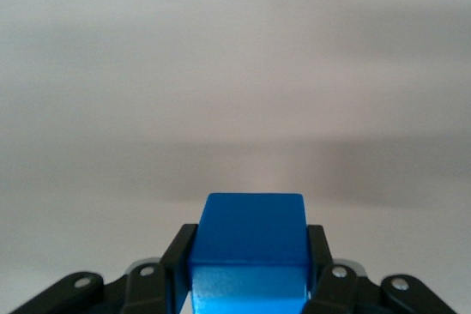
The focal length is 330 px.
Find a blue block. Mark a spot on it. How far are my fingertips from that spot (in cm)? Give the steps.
Where the fingertips would meet: pixel (254, 243), depth ≈ 16.4 cm
Blue block: pixel (249, 245), depth ≈ 13.8 cm
Ahead = object depth − fingertip depth = 13.8 − 16.4 = -2.6 cm
Right of the fingertips ≈ -0.1 cm
Down from the fingertips ≈ -0.8 cm
Total distance = √(ahead² + right² + down²) = √((-2.6)² + (-0.1)² + (-0.8)²) = 2.7 cm
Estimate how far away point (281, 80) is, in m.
0.252
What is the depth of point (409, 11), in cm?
22.4
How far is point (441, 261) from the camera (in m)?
0.296
